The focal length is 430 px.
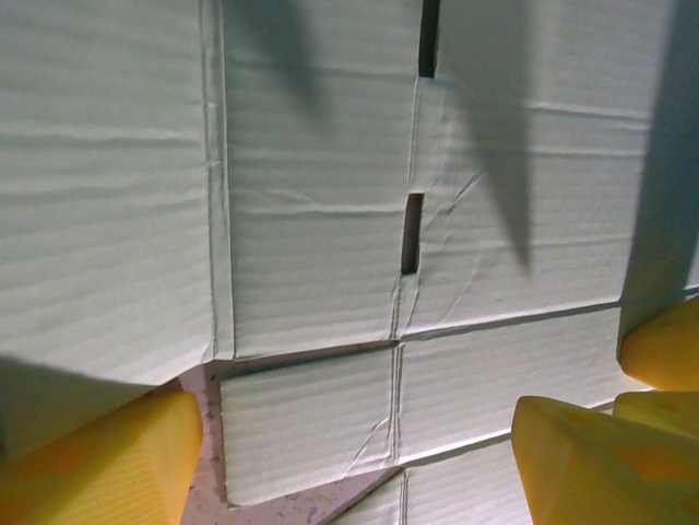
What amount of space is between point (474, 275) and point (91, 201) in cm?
9.1

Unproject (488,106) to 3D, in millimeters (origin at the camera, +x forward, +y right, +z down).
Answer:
(105, 35, -38)

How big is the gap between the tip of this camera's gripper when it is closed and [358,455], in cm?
2.7

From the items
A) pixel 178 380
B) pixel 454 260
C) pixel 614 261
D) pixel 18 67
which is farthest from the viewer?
pixel 614 261

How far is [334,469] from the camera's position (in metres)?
0.11

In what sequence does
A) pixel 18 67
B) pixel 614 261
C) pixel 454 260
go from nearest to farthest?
pixel 18 67 → pixel 454 260 → pixel 614 261

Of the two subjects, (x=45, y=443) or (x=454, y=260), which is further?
(x=454, y=260)

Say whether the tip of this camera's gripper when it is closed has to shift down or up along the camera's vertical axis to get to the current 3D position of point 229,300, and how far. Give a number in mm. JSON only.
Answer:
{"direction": "up", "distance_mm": 26}

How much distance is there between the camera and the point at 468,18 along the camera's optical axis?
0.320ft

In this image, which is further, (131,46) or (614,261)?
(614,261)

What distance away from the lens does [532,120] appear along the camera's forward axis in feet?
0.36

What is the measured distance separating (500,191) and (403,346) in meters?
0.05

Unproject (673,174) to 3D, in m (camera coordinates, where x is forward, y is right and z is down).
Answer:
(0.138, 0.107, -0.029)

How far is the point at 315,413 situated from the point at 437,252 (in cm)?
5.1

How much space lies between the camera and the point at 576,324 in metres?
0.14

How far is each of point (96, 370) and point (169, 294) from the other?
0.75 inches

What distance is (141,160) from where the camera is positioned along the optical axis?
78 millimetres

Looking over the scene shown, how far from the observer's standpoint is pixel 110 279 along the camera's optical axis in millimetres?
80

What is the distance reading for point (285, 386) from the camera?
10.0 cm

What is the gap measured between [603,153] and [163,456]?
0.14 m

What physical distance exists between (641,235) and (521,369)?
6.1 centimetres

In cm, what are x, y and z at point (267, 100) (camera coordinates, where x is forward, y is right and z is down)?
(8.5, -1.6, -3.2)

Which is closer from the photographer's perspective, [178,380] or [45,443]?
[45,443]

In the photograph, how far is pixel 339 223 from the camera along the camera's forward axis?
9.6 cm

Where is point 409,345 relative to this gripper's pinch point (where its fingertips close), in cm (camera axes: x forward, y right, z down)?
(1.9, 1.4, -1.2)

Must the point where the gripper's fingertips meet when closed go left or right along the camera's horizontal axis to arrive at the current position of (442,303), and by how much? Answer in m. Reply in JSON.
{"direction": "right", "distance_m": 0.024}

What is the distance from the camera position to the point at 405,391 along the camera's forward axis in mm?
115
